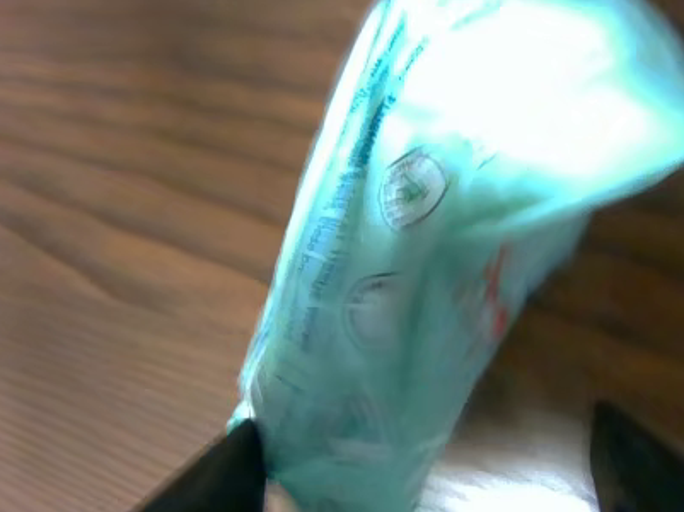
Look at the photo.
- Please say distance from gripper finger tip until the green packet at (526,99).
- roughly 67 mm
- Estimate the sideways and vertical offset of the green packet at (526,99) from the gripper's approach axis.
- right 20 mm / up 55 mm
